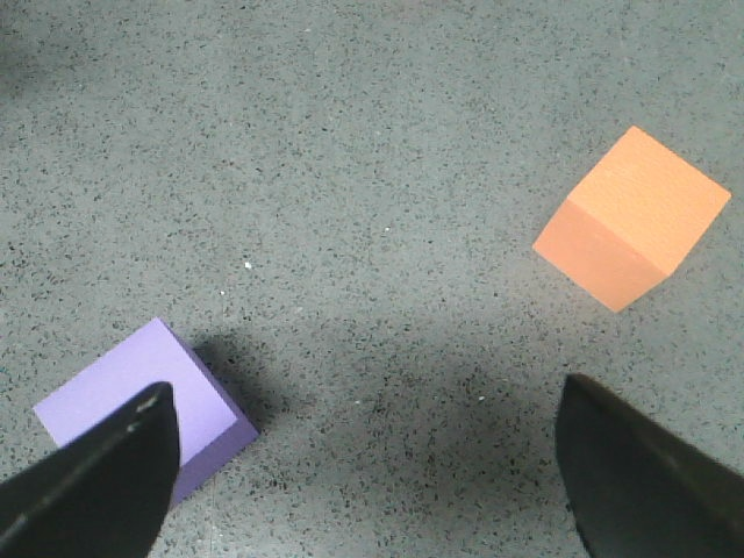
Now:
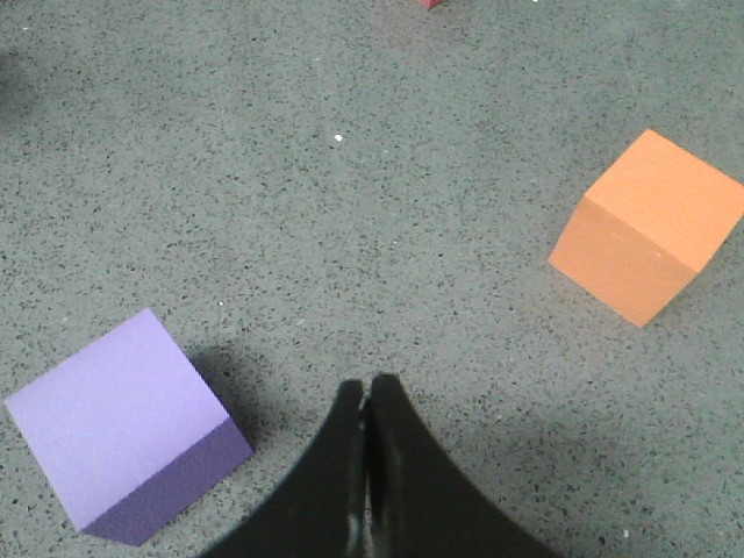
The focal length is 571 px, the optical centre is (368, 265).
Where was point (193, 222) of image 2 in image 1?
[192, 210]
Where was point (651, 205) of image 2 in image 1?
[630, 207]
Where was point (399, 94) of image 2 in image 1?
[391, 70]
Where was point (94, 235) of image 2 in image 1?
[97, 224]
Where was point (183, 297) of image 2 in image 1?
[186, 286]
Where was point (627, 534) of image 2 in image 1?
hidden
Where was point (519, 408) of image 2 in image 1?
[499, 390]
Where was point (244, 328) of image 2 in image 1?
[246, 317]
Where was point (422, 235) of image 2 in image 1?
[413, 222]
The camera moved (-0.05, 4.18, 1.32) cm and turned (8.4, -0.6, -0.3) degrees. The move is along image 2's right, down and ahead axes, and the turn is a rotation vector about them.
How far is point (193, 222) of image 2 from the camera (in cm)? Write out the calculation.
In image 1: (192, 210)
Lens distortion: small
Without the rotation = (192, 210) rotated by (-8.4, 0.6, 0.3) degrees = (199, 293)
Disparity in y = 293 - 222 = 71 px
Pixels from centre = 293 - 265 = 28 px
Depth = (focal length * move down - pixels from centre * move ahead) / disparity = (571 * 4.18 - 28 * 1.32) / 71 = (2386.78 - 36.96) / 71 = 2349.82 / 71 = 33.1 cm
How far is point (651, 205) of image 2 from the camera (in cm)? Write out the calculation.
In image 1: (630, 207)
Lens distortion: small
Without the rotation = (630, 207) rotated by (-8.4, 0.6, 0.3) degrees = (636, 292)
Disparity in y = 292 - 205 = 87 px
Pixels from centre = 292 - 265 = 27 px
Depth = (focal length * move down - pixels from centre * move ahead) / disparity = (571 * 4.18 - 27 * 1.32) / 87 = (2386.78 - 35.64) / 87 = 2351.14 / 87 = 27.0 cm
